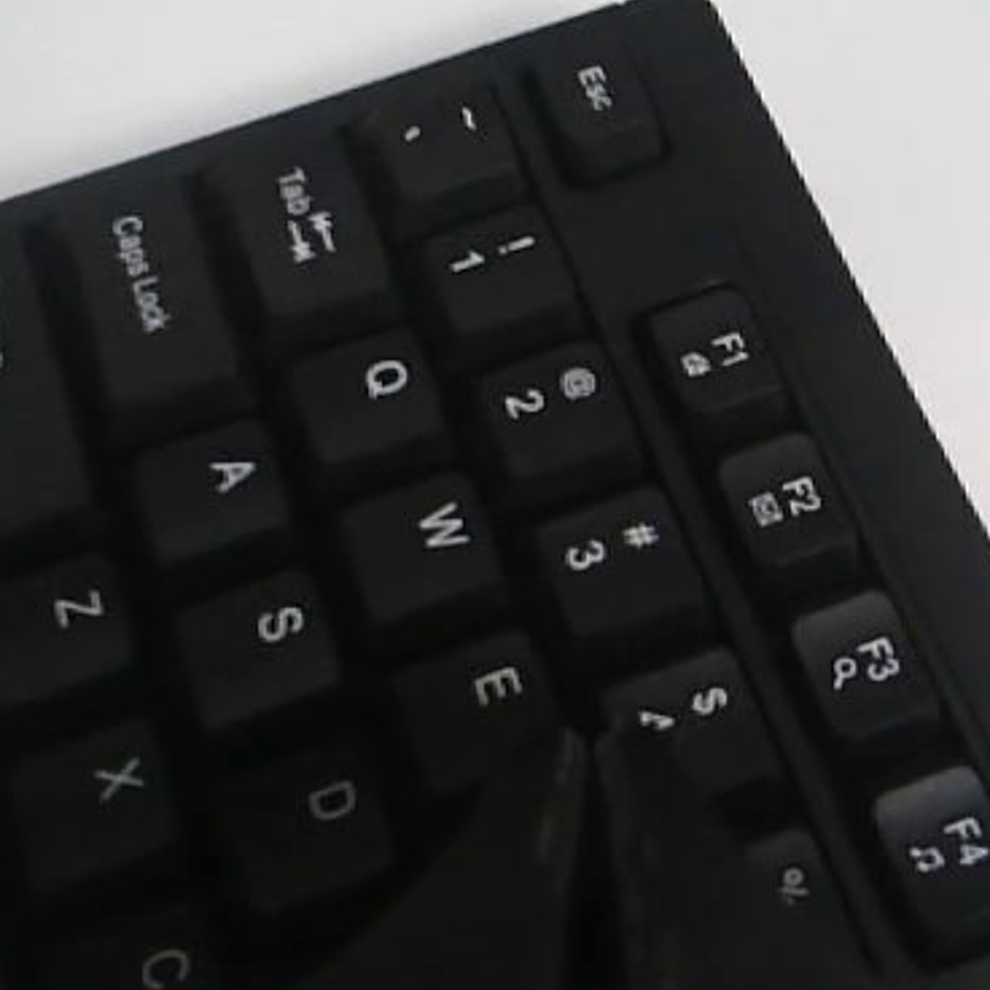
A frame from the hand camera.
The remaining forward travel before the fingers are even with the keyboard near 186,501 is 3.7 centimeters.
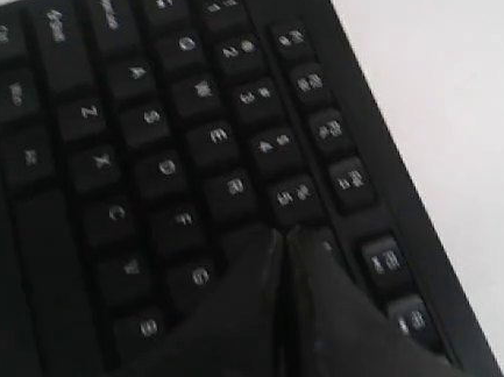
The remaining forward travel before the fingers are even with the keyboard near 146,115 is 8.8 centimeters.
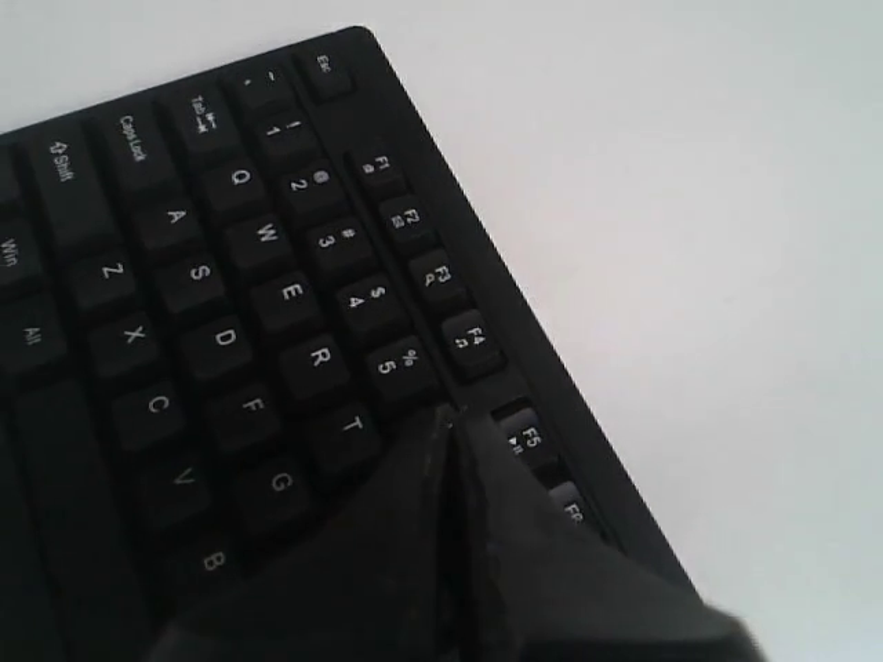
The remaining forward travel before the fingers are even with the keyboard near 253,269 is 7.1 centimeters.
